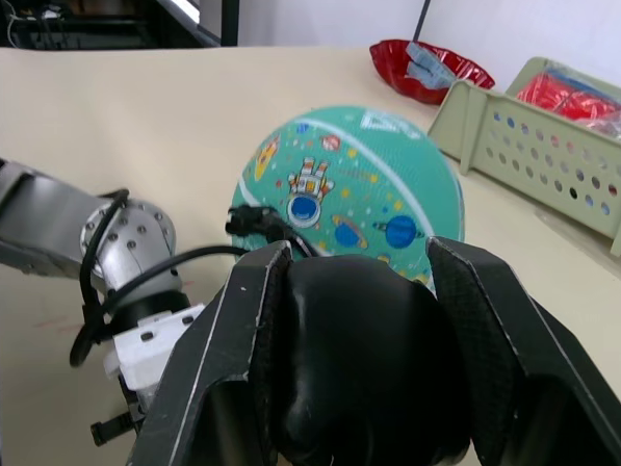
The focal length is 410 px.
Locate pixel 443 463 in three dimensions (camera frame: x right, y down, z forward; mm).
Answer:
(23, 39, 68)

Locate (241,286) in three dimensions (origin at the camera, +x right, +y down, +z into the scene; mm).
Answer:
(-12, 9, 73)

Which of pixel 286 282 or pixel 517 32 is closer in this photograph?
pixel 286 282

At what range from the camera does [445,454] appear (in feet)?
0.223

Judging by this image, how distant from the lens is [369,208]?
0.779 feet

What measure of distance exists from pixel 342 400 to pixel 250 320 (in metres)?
0.020

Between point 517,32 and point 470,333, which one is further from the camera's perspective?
point 517,32

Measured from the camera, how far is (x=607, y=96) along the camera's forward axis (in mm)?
561

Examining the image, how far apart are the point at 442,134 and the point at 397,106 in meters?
0.154

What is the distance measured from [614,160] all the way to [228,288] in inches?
19.37

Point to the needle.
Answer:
[259, 222]

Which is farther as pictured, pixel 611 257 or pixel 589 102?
pixel 589 102

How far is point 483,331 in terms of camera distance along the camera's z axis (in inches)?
2.57

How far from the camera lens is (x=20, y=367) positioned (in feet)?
0.954

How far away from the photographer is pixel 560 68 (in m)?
0.619

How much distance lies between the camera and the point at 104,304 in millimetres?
234

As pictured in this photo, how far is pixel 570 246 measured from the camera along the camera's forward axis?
464 mm

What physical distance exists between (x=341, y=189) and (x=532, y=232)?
1.108ft
